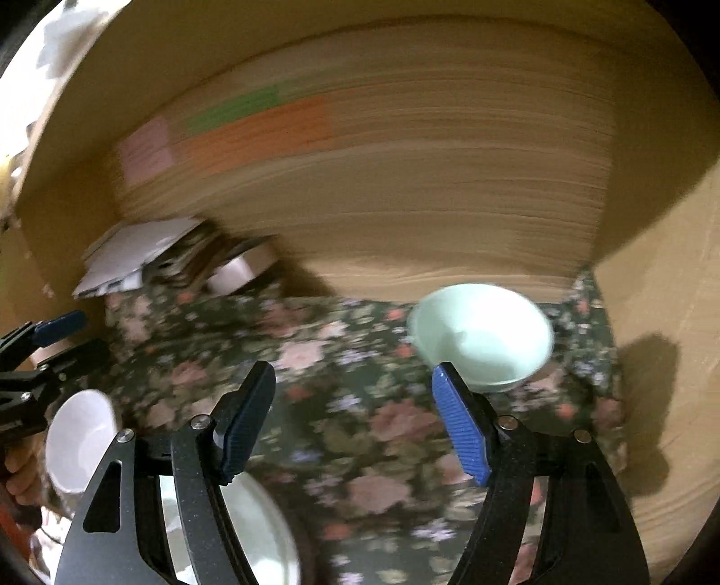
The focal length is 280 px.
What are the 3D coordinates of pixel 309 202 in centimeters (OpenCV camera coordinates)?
(-4.9, -11.4, 31.5)

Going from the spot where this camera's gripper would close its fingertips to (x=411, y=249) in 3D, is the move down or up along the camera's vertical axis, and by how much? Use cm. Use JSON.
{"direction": "up", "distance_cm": 9.5}

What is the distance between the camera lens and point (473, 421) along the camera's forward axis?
0.237 feet

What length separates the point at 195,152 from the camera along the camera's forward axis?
29.2cm

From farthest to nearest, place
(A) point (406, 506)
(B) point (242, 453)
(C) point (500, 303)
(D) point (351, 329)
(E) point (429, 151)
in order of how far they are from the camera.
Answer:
(D) point (351, 329), (C) point (500, 303), (E) point (429, 151), (A) point (406, 506), (B) point (242, 453)

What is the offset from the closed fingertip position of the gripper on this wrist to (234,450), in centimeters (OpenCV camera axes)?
(-3.5, 0.7, -6.3)

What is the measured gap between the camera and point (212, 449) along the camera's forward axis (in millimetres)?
64

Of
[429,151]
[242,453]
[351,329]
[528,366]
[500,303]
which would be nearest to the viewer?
[242,453]

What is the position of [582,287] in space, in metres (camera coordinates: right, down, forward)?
(0.279, -0.013, 0.248)

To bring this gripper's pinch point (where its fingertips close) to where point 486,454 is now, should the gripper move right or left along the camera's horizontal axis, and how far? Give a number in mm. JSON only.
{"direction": "right", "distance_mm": 36}

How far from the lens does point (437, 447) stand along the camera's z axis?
207 mm

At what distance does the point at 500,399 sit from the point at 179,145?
491mm

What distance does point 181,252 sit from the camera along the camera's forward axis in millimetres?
311

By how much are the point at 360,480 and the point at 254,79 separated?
0.41 metres

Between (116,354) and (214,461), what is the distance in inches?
18.20

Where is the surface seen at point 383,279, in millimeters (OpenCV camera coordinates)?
(42, -24, 360)

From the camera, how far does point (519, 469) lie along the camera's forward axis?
0.05 metres

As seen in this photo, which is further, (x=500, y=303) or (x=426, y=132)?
(x=500, y=303)

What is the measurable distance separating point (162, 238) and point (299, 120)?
0.773ft

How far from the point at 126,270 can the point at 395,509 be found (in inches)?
15.26

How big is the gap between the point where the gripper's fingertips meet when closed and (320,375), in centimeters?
17.0

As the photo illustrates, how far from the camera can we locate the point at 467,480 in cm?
17.6

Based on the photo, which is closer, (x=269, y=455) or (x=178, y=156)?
(x=269, y=455)

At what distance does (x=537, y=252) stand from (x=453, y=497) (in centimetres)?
27.9

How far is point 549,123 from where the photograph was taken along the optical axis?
180mm

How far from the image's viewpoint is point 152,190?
34.4cm

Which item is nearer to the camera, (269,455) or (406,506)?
(406,506)
